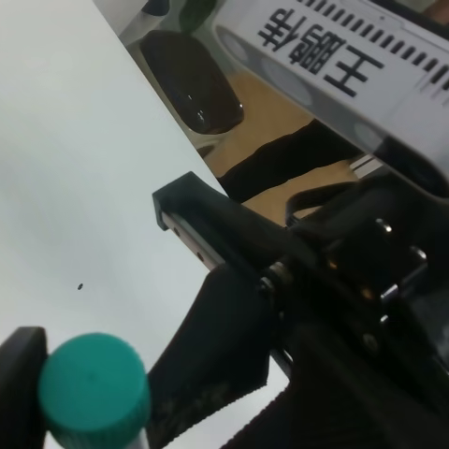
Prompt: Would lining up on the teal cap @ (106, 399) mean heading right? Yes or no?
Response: no

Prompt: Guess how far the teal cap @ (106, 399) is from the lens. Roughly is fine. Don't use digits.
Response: ten centimetres

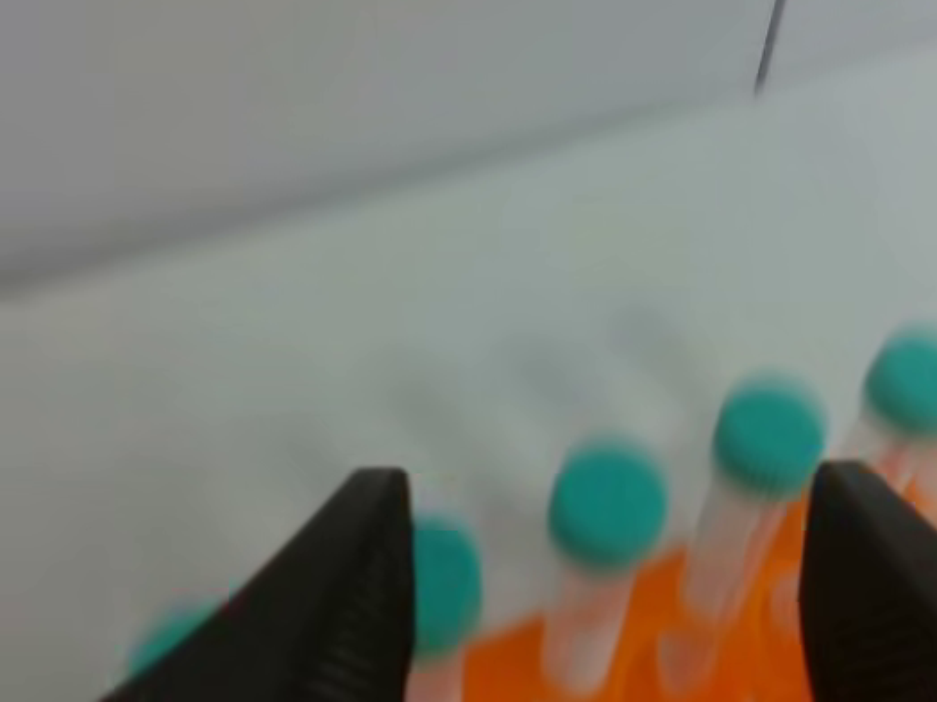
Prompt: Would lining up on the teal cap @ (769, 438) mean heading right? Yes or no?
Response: yes

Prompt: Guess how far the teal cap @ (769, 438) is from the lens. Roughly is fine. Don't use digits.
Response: twenty-one centimetres

